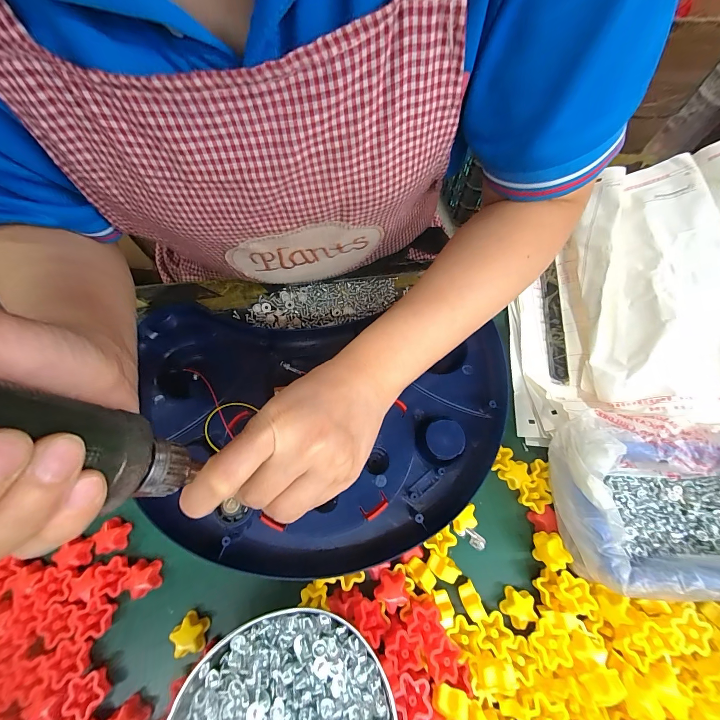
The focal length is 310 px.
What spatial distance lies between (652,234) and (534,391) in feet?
0.626

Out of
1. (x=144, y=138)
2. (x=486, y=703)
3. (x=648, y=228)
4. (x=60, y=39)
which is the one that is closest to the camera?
(x=60, y=39)

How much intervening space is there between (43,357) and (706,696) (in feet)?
1.410

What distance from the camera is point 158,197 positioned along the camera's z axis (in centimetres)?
18.9

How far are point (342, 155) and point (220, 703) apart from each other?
13.25 inches

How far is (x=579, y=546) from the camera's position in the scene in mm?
229

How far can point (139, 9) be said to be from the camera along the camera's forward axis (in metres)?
0.127

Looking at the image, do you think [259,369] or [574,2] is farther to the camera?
[259,369]

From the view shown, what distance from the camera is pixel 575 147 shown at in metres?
0.179

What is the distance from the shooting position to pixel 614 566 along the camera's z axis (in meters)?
0.213

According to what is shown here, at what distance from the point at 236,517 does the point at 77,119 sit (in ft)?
0.842

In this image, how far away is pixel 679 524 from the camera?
25.2 cm

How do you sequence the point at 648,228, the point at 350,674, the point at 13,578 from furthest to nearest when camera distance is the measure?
the point at 648,228 → the point at 13,578 → the point at 350,674

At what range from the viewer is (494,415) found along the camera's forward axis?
271 millimetres

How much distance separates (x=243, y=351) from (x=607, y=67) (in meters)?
0.305

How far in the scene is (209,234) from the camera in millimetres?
218

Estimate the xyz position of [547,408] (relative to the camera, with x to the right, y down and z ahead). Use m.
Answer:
(0.175, 0.045, 0.291)

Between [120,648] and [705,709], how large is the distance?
415 mm

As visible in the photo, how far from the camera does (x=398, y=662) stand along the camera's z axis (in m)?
0.216

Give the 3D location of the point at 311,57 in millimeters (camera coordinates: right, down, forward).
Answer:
(-21, -133, 137)

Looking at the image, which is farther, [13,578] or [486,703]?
[13,578]

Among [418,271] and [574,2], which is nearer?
[574,2]

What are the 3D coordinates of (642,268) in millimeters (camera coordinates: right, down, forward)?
(266, -86, 294)
